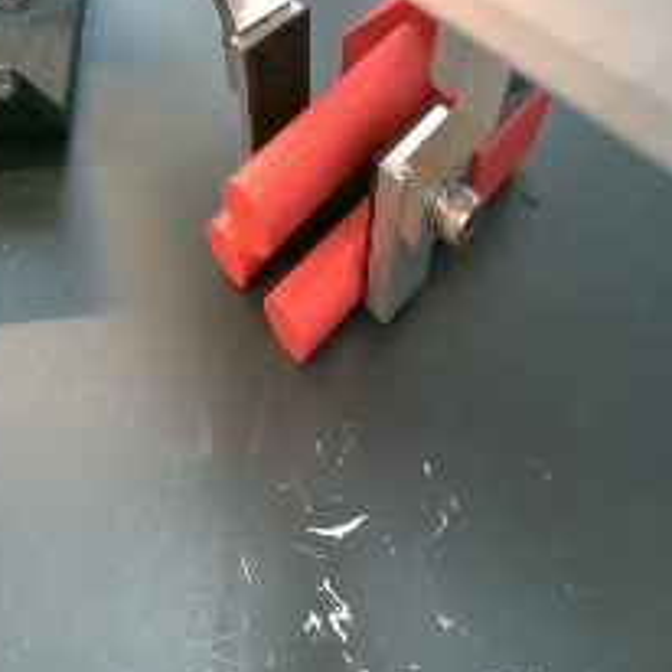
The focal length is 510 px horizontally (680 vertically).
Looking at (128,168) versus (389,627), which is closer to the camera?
(389,627)

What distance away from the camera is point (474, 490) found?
0.424 ft

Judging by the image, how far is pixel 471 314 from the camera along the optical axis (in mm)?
151

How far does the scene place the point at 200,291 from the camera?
14.3 cm

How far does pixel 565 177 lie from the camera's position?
0.588ft

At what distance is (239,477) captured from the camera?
123 mm

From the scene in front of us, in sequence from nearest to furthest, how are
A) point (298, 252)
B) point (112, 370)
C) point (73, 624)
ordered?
point (73, 624)
point (112, 370)
point (298, 252)

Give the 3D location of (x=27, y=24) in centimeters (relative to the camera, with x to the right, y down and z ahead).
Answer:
(-10.9, -8.2, 17.0)

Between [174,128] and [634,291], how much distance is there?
0.153 meters

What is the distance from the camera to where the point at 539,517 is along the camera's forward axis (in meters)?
0.129

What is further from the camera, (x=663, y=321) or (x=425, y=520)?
(x=663, y=321)

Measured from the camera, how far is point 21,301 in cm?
13.5

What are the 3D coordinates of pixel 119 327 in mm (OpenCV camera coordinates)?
(-59, -2, 135)

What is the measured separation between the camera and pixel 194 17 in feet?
0.633

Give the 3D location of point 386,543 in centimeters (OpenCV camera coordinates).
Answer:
(1.2, 3.7, 12.1)

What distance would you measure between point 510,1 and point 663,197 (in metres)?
0.144

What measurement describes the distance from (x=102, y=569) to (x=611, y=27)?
0.390 ft

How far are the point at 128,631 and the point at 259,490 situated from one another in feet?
0.118

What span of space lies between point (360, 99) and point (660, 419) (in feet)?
0.344

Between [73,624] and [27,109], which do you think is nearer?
[73,624]

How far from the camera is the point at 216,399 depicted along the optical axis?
13.1 cm

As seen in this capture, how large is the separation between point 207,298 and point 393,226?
5.6 cm

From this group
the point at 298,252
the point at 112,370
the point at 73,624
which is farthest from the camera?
the point at 298,252
